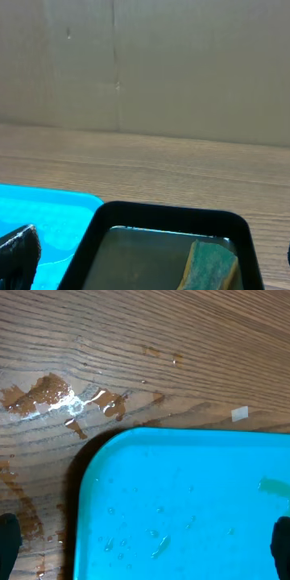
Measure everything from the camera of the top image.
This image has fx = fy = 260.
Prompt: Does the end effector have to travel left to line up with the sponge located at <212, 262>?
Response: no

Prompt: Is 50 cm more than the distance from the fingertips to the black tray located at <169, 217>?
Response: yes

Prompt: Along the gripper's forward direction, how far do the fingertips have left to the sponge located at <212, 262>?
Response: about 12.4 cm

